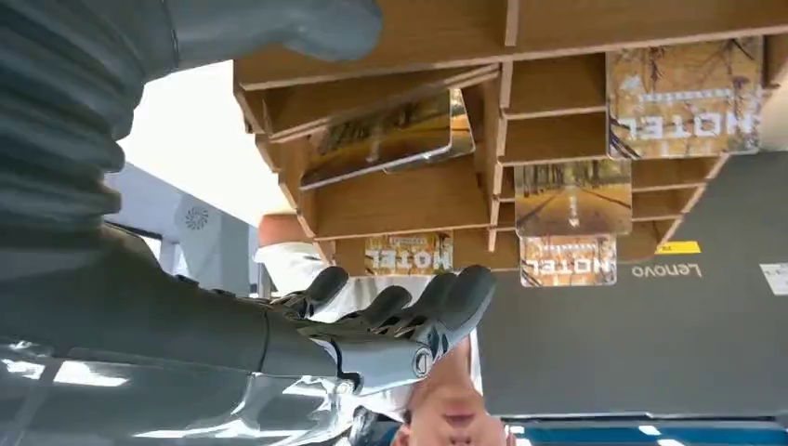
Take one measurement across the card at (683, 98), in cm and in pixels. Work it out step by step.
True size ≈ 5.5 cm
Edges: (608, 100), (762, 96)
Size in pixels = √((762 - 608)² + (100 - 96)²) = 154 px
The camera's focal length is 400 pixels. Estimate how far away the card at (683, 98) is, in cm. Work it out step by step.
Depth = focal length × true size / size in pixels = 400 × 5.5 / 154 = 14.3 cm
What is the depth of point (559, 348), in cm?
34.0
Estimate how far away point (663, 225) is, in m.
0.219
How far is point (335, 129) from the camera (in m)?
0.162
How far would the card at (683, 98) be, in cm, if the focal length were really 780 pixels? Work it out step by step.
Depth = focal length × true size / size in pixels = 780 × 5.5 / 154 = 27.9 cm
